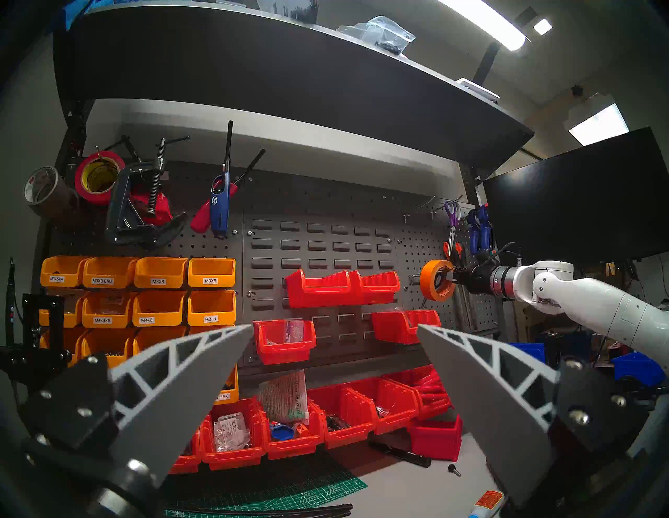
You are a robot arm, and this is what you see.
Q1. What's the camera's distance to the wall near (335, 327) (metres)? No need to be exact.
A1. about 0.66 metres

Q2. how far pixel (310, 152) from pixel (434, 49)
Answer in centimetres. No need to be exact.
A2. about 99 centimetres

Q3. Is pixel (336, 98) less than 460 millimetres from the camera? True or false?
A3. false

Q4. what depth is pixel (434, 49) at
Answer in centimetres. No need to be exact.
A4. about 116 centimetres

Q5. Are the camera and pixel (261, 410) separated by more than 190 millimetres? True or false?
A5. true

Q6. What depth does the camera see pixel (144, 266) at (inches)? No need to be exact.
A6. about 19 inches

